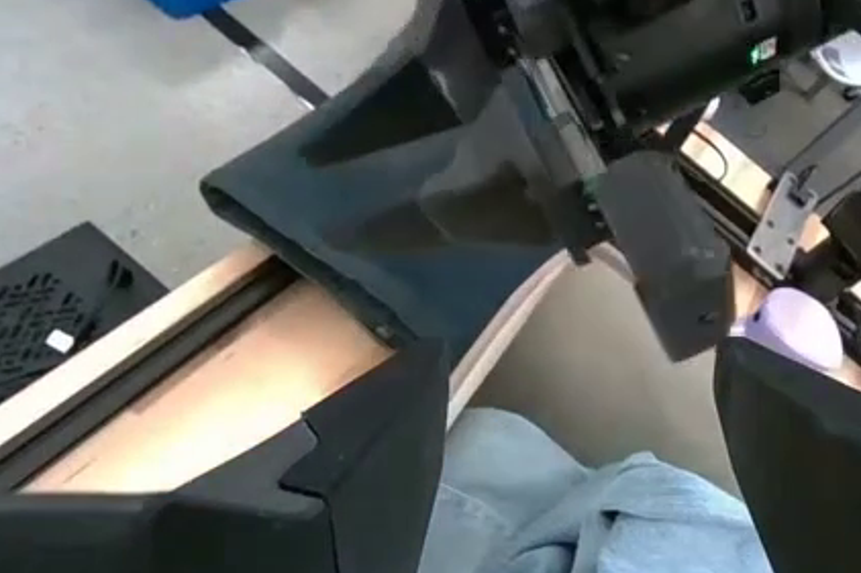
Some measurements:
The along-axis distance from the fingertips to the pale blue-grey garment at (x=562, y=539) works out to 13.3 centimetres.
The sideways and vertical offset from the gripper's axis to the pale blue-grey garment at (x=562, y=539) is 0.6 centimetres to the right and 16.2 centimetres down.
